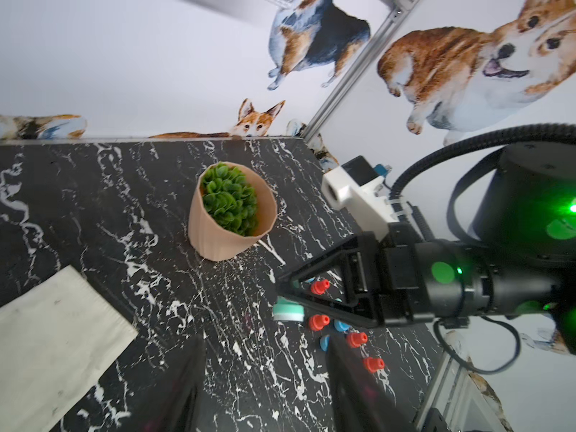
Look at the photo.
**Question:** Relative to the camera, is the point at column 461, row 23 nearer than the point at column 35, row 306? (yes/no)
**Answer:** no

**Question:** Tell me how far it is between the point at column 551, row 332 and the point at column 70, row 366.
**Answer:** about 86.7 cm

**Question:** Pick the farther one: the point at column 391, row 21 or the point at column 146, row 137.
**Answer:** the point at column 391, row 21

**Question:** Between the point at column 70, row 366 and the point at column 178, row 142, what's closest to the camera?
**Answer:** the point at column 70, row 366

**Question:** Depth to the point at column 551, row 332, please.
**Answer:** about 56.7 cm

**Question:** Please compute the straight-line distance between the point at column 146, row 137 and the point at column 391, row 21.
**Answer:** about 65.7 cm

